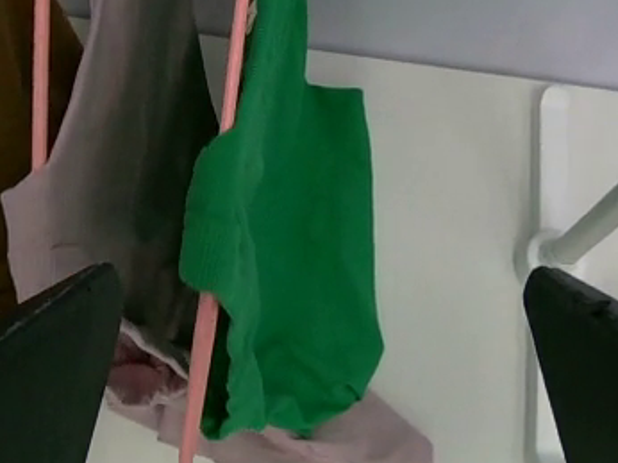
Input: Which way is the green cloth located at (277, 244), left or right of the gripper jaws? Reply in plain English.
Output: Compared with the jaws, the green cloth located at (277, 244) is off to the left.
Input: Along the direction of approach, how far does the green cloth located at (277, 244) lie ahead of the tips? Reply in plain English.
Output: The approach-axis offset between the TCP and the green cloth located at (277, 244) is 24.4 cm.
